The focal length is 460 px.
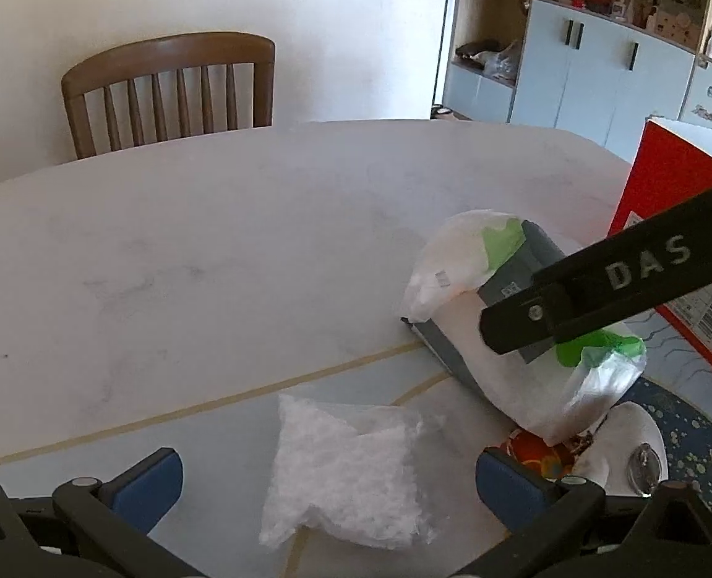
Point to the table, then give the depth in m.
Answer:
(150, 251), 0.256 m

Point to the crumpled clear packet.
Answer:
(345, 474)

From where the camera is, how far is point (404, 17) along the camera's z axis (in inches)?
42.91

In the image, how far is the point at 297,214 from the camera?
300 millimetres

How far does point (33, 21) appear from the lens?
0.67 meters

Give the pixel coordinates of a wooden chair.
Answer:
(168, 54)

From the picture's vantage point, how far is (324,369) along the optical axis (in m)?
0.20

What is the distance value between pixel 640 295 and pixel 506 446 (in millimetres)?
79

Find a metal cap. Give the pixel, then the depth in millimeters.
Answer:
(644,470), 126 millimeters

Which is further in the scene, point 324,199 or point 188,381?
point 324,199

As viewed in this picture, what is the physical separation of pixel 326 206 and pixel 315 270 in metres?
0.07

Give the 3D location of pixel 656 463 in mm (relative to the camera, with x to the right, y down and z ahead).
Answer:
(104, 56, 126)

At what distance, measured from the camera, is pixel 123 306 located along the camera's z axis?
0.718ft

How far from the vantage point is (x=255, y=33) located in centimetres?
95.4

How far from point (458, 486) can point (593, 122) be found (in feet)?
7.76

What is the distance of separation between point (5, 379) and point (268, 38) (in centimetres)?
103.0

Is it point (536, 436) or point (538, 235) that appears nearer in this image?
point (536, 436)

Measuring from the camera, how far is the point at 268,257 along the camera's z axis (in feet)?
0.86

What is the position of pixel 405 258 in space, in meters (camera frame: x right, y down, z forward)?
(0.029, -0.018, 0.273)

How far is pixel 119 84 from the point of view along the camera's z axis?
81.7cm

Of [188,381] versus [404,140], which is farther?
[404,140]
